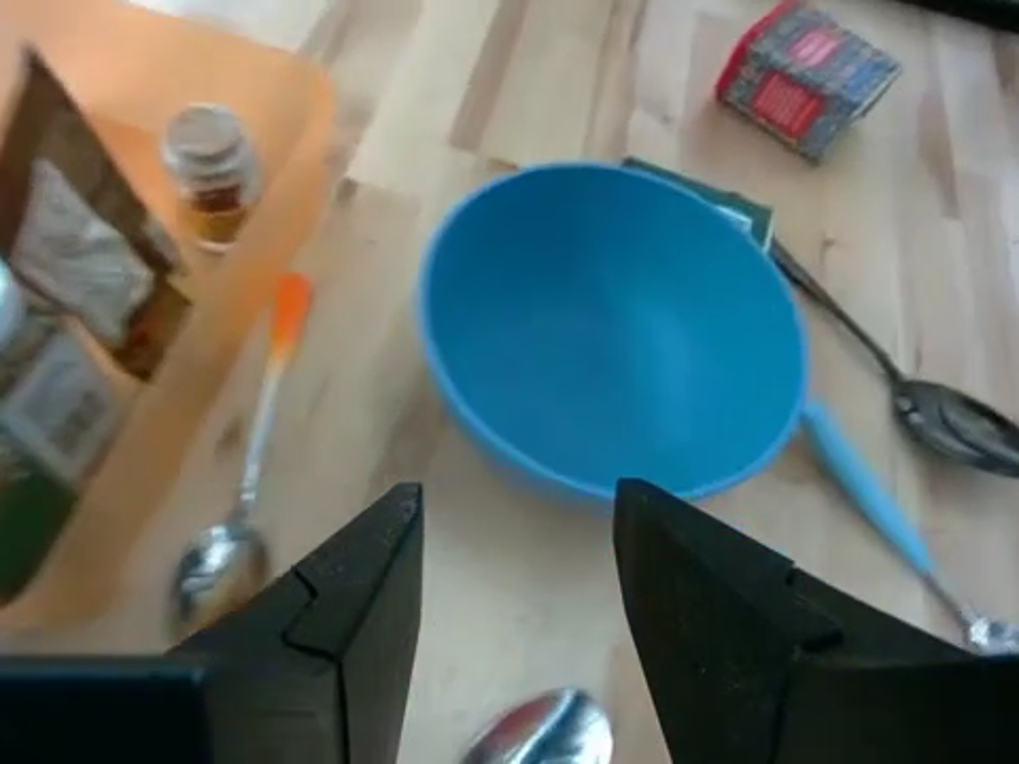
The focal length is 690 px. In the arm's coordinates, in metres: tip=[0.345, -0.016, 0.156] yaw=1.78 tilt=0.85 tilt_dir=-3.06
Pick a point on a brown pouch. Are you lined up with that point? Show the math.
Brown pouch: at (62, 219)
Where the gripper would land if it went straight down: (424, 652)
Gap right in the picture ~ -0.126 m
Gap up in the picture ~ 0.116 m
Picture right, in the arm's axes = (cos(yaw), sin(yaw)) = (cos(1.78), sin(1.78)) = (-0.208, 0.978)
Picture up, in the arm's axes = (-sin(yaw), cos(yaw)) = (-0.978, -0.208)
Move = gap right * picture right + gap up * picture up = -0.126 * (-0.208, 0.978) + 0.116 * (-0.978, -0.208) = (-0.087, -0.147) m
Goal = tip + move = (0.345, -0.016) + (-0.087, -0.147) = (0.258, -0.163) m
Length of the move = sqrt((-0.087)**2 + (-0.147)**2) = 0.171 m
Lined up (within 0.02 m)? 0.171 >= 0.02, so no
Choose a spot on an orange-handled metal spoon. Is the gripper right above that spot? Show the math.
Orange-handled metal spoon: at (223, 565)
Where the gripper would land if it went straight down: (424, 652)
Gap right in the picture ~ -0.074 m
Gap up in the picture ~ 0.027 m
Picture right, in the arm's axes = (cos(yaw), sin(yaw)) = (cos(1.78), sin(1.78)) = (-0.208, 0.978)
Picture up, in the arm's axes = (-sin(yaw), cos(yaw)) = (-0.978, -0.208)
Move = gap right * picture right + gap up * picture up = -0.074 * (-0.208, 0.978) + 0.027 * (-0.978, -0.208) = (-0.011, -0.078) m
Goal = tip + move = (0.345, -0.016) + (-0.011, -0.078) = (0.334, -0.094) m
Length of the move = sqrt((-0.011)**2 + (-0.078)**2) = 0.079 m
Lined up (within 0.02 m)? 0.079 >= 0.02, so no
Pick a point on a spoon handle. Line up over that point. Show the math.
Spoon handle: at (294, 289)
Where the gripper would land if it went straight down: (424, 652)
Gap right in the picture ~ -0.064 m
Gap up in the picture ~ 0.160 m
Picture right, in the arm's axes = (cos(yaw), sin(yaw)) = (cos(1.78), sin(1.78)) = (-0.208, 0.978)
Picture up, in the arm's axes = (-sin(yaw), cos(yaw)) = (-0.978, -0.208)
Move = gap right * picture right + gap up * picture up = -0.064 * (-0.208, 0.978) + 0.160 * (-0.978, -0.208) = (-0.143, -0.096) m
Goal = tip + move = (0.345, -0.016) + (-0.143, -0.096) = (0.202, -0.112) m
Length of the move = sqrt((-0.143)**2 + (-0.096)**2) = 0.172 m
Lined up before moving (within 0.02 m)? 0.172 >= 0.02, so no
